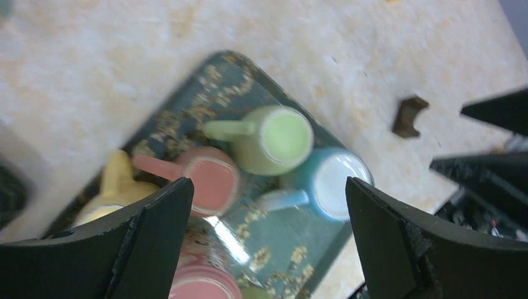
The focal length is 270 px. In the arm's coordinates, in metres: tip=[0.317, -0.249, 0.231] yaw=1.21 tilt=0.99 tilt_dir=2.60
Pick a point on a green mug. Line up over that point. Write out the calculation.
Green mug: pixel (274, 140)
Going straight down, the gripper lands at: (238, 181)
Offset right in the image ≈ 0.034 m
Offset up in the image ≈ 0.040 m
Image right, in the arm's axes = (cos(yaw), sin(yaw)) = (cos(1.21), sin(1.21)) = (0.353, 0.936)
Image up, in the arm's axes = (-sin(yaw), cos(yaw)) = (-0.936, 0.353)
Move = offset right × image right + offset up × image up = 0.034 × (0.353, 0.936) + 0.040 × (-0.936, 0.353) = (-0.025, 0.046) m
Goal = tip + move = (0.317, -0.249) + (-0.025, 0.046) = (0.292, -0.203) m
Length of the move = √((-0.025)² + 0.046²) = 0.052 m
Already lined up (within 0.02 m)? 0.052 ≥ 0.02, so no
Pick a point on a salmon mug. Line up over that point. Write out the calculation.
Salmon mug: pixel (209, 178)
Going straight down, the gripper lands at: (238, 181)
Offset right in the image ≈ -0.027 m
Offset up in the image ≈ 0.003 m
Image right, in the arm's axes = (cos(yaw), sin(yaw)) = (cos(1.21), sin(1.21)) = (0.353, 0.936)
Image up, in the arm's axes = (-sin(yaw), cos(yaw)) = (-0.936, 0.353)
Move = offset right × image right + offset up × image up = -0.027 × (0.353, 0.936) + 0.003 × (-0.936, 0.353) = (-0.012, -0.024) m
Goal = tip + move = (0.317, -0.249) + (-0.012, -0.024) = (0.305, -0.273) m
Length of the move = √((-0.012)² + (-0.024)²) = 0.027 m
Already lined up (within 0.02 m)? 0.027 ≥ 0.02, so no
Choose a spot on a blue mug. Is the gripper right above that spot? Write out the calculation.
Blue mug: pixel (327, 182)
Going straight down, the gripper lands at: (238, 181)
Offset right in the image ≈ 0.098 m
Offset up in the image ≈ -0.002 m
Image right, in the arm's axes = (cos(yaw), sin(yaw)) = (cos(1.21), sin(1.21)) = (0.353, 0.936)
Image up, in the arm's axes = (-sin(yaw), cos(yaw)) = (-0.936, 0.353)
Move = offset right × image right + offset up × image up = 0.098 × (0.353, 0.936) + (-0.002) × (-0.936, 0.353) = (0.036, 0.091) m
Goal = tip + move = (0.317, -0.249) + (0.036, 0.091) = (0.353, -0.158) m
Length of the move = √(0.036² + 0.091²) = 0.098 m
Lined up (within 0.02 m)? 0.098 ≥ 0.02, so no
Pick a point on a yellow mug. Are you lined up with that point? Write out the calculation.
Yellow mug: pixel (115, 187)
Going straight down, the gripper lands at: (238, 181)
Offset right in the image ≈ -0.107 m
Offset up in the image ≈ -0.005 m
Image right, in the arm's axes = (cos(yaw), sin(yaw)) = (cos(1.21), sin(1.21)) = (0.353, 0.936)
Image up, in the arm's axes = (-sin(yaw), cos(yaw)) = (-0.936, 0.353)
Move = offset right × image right + offset up × image up = -0.107 × (0.353, 0.936) + (-0.005) × (-0.936, 0.353) = (-0.033, -0.102) m
Goal = tip + move = (0.317, -0.249) + (-0.033, -0.102) = (0.284, -0.351) m
Length of the move = √((-0.033)² + (-0.102)²) = 0.107 m
Lined up (within 0.02 m)? 0.107 ≥ 0.02, so no
